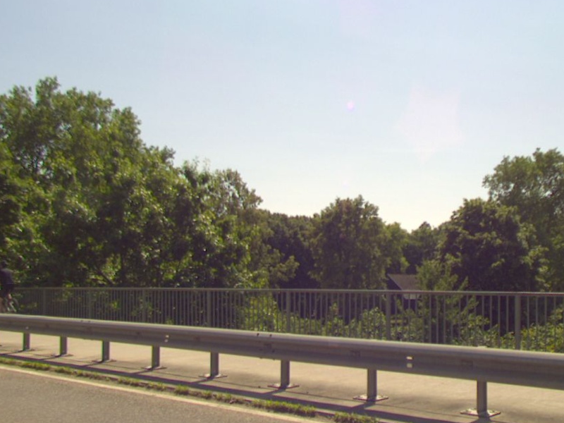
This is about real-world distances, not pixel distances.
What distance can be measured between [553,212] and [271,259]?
96.4 ft

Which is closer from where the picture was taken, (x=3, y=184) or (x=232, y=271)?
(x=232, y=271)

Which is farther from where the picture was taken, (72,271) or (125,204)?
(125,204)

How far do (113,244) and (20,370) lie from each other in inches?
532

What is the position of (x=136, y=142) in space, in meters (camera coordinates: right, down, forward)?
(-11.07, -5.10, 55.47)

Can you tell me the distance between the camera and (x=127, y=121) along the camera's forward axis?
182 feet

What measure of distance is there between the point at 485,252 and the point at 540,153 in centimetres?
3528

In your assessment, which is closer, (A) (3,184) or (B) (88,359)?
(B) (88,359)

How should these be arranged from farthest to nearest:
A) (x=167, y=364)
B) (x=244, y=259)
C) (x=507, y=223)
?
(x=507, y=223) → (x=244, y=259) → (x=167, y=364)

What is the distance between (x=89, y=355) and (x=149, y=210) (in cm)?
1306

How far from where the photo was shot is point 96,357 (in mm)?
11451

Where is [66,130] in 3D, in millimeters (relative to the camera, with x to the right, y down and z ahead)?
(-16608, -6053, 56544)

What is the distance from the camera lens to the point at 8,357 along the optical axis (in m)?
11.6

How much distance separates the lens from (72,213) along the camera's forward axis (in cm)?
2345

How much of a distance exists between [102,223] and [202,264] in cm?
387

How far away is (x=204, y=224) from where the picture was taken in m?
26.3

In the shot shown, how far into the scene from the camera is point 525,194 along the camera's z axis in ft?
238

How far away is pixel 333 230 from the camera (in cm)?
7244

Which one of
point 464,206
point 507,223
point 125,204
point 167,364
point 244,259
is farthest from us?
point 464,206

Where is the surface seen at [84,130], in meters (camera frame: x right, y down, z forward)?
(-14.47, -5.70, 53.77)

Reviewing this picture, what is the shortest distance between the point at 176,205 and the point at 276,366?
19805 mm

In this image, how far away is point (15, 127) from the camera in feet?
179

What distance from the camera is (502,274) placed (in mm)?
42736
